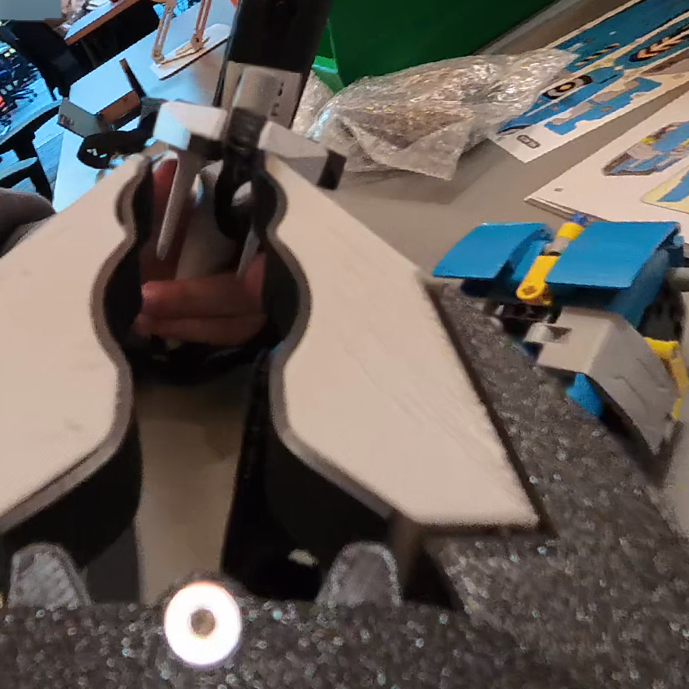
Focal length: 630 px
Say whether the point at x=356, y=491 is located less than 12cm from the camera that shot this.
Yes

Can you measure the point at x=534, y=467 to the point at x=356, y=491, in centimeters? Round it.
roughly 2cm

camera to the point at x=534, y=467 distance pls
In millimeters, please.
Its depth is about 78mm.

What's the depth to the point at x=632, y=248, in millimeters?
Approximately 211mm.

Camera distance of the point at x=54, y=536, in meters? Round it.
Maybe 0.07m.

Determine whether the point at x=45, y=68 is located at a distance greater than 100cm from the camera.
Yes

